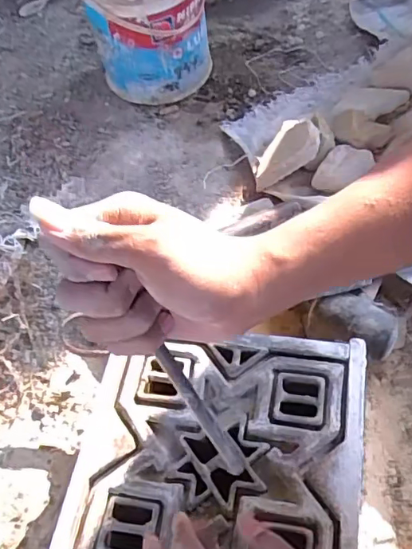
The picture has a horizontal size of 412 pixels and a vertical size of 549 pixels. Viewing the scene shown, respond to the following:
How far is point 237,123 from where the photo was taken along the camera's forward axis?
786mm

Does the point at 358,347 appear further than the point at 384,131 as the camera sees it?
No

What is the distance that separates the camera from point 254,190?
0.727m

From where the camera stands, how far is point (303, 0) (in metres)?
0.924

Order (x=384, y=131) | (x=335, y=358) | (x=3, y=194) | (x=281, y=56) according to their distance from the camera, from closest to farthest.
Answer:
(x=335, y=358), (x=384, y=131), (x=3, y=194), (x=281, y=56)

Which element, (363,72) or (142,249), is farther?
(363,72)

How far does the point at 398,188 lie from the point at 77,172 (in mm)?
567

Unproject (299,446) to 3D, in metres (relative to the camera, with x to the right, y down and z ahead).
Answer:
(0.077, 0.140, 0.415)

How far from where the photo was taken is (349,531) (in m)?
0.375

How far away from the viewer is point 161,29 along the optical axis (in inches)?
27.58

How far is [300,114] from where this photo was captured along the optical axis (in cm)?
77.4

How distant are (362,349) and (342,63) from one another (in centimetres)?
57.4

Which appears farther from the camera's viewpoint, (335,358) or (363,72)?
(363,72)

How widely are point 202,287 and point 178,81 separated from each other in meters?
0.613

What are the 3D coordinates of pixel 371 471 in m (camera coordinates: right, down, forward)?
(0.170, 0.200, 0.513)

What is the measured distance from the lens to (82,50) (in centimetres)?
89.1

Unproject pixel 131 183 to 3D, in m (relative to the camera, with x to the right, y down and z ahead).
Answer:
(-0.105, -0.133, 0.748)

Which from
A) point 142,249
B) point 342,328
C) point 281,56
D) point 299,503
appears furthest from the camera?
point 281,56

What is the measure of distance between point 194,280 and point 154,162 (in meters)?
0.540

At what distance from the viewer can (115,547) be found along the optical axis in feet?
1.313

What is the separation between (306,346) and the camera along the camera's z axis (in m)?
0.455

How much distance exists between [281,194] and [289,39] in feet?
1.202

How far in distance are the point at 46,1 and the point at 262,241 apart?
882 millimetres
